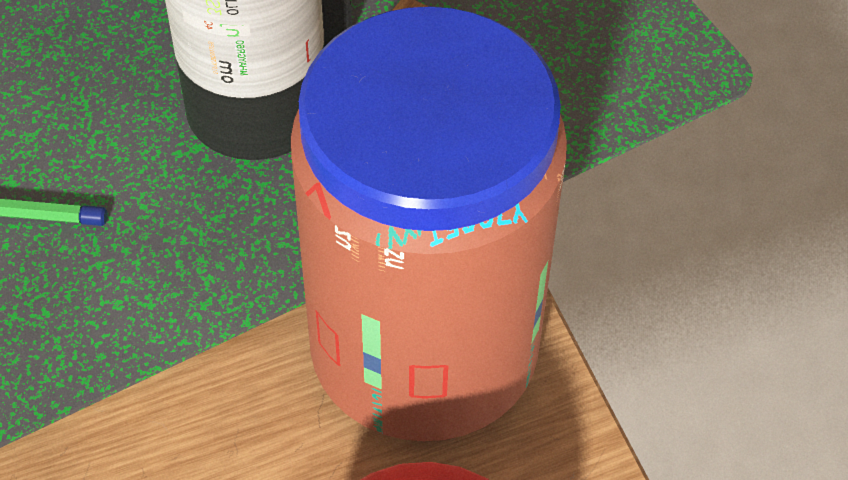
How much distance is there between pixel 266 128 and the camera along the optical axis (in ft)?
2.05

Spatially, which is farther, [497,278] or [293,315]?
[293,315]

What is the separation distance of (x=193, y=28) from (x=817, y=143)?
1.29m

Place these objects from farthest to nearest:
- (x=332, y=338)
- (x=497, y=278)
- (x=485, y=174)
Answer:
1. (x=332, y=338)
2. (x=497, y=278)
3. (x=485, y=174)

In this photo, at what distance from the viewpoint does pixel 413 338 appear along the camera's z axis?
502mm

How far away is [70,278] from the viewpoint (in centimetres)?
60.6

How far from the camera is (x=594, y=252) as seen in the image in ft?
5.46

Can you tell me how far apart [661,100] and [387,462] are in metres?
0.20

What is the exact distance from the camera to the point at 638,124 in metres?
0.65

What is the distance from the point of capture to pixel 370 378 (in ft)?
1.75

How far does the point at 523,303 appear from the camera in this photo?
1.673 ft

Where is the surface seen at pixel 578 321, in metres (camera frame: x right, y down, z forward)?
(0.161, 0.085, 1.614)

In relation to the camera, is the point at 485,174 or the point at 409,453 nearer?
the point at 485,174

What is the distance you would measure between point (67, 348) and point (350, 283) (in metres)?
0.15

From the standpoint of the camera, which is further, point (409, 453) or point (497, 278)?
point (409, 453)

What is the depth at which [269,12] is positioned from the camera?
571 millimetres

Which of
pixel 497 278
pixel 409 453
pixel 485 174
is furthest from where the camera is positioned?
pixel 409 453

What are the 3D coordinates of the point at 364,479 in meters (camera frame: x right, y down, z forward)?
(-0.019, 0.077, 0.498)

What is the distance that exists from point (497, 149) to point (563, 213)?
1241mm

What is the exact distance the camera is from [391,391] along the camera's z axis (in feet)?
1.75

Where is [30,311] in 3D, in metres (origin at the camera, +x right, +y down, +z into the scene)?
(-0.151, 0.027, 0.597)

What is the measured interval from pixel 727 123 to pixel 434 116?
134.9 centimetres

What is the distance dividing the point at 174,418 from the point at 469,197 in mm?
182
